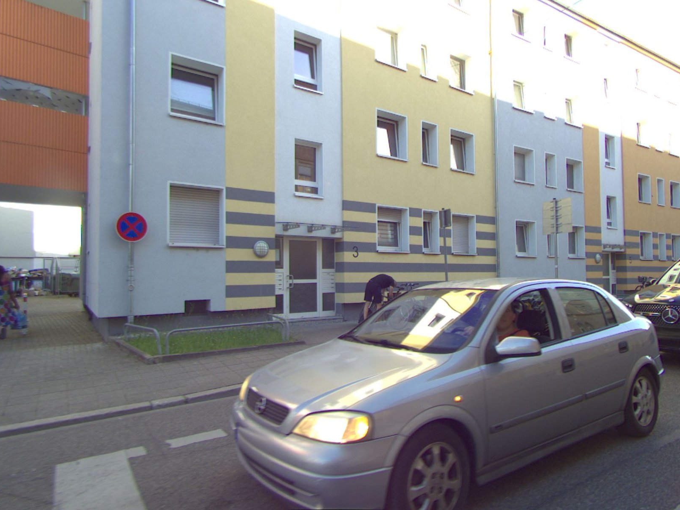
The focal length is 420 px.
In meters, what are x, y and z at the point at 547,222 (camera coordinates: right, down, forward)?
(6.44, -0.99, 13.05)

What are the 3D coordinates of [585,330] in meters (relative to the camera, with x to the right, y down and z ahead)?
(2.02, 0.60, 3.45)

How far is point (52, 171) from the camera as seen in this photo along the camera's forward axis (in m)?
11.6

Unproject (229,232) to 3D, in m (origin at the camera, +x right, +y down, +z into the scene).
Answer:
(-2.60, -0.50, 9.81)

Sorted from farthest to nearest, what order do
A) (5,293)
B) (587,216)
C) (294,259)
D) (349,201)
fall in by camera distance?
1. (587,216)
2. (294,259)
3. (349,201)
4. (5,293)

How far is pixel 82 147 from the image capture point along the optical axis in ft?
39.5

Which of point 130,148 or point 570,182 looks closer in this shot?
point 130,148

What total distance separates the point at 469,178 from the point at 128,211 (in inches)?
433

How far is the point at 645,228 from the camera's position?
21.3 meters

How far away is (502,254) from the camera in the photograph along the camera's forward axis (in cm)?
1565

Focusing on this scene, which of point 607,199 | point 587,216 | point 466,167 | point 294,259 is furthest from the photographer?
point 607,199

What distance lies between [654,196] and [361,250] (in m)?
19.4

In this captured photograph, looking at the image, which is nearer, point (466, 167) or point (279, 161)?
point (279, 161)

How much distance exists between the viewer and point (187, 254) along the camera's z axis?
30.4 feet

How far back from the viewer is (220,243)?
965 cm

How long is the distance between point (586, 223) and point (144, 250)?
59.1 feet

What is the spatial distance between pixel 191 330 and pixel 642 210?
22465 mm

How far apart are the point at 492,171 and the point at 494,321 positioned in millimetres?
13233

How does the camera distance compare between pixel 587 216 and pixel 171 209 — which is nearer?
pixel 171 209

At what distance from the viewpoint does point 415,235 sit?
43.4 feet

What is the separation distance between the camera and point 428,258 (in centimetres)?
1353

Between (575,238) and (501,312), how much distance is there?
57.8 ft

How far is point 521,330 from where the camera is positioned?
4.17 metres
